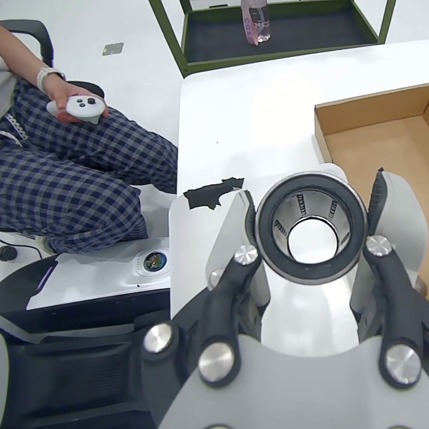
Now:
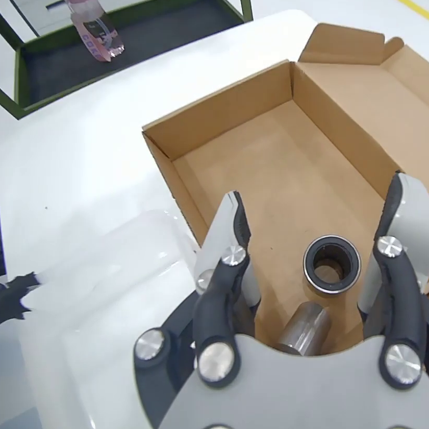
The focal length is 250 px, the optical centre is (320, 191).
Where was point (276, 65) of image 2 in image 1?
[424, 85]
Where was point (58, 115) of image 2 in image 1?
[236, 77]
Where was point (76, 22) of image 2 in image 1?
[244, 6]
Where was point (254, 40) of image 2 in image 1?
[397, 59]
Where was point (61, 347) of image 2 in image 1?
[211, 243]
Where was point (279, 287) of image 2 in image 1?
hidden
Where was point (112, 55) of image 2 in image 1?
[259, 41]
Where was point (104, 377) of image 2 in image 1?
hidden
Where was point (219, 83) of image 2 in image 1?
[363, 86]
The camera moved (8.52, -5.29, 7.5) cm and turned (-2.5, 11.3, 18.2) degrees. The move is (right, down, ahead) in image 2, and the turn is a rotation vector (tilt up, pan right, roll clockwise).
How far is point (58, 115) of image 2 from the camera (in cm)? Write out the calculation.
In image 1: (236, 77)
Lens distortion: too large to triangulate
Estimated depth ~ 37.5 cm
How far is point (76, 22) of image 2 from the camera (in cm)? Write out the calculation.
In image 1: (244, 6)
Lens distortion: too large to triangulate
Estimated depth ~ 61.7 cm
